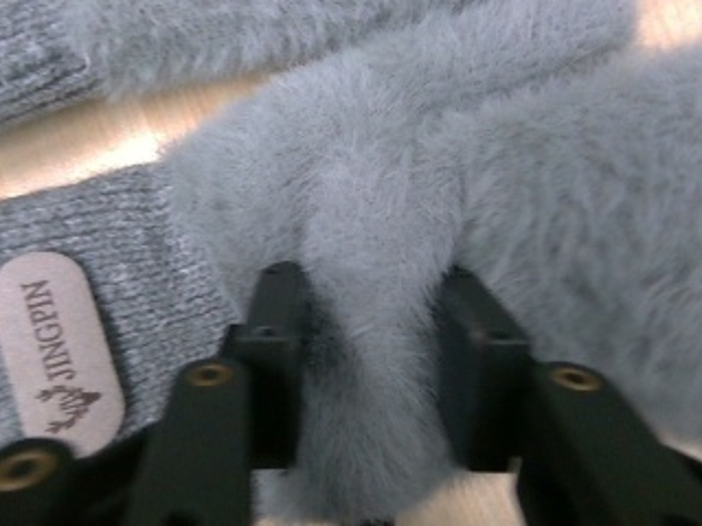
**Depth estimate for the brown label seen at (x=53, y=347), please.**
roughly 11 cm

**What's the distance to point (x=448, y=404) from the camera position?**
roughly 8 cm

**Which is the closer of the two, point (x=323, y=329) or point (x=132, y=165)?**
point (x=323, y=329)

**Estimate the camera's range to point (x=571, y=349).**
roughly 10 cm

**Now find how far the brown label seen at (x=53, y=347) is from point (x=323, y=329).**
roughly 7 cm

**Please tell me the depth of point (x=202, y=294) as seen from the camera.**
roughly 10 cm

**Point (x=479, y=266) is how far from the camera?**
roughly 10 cm

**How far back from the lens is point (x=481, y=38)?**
roughly 10 cm

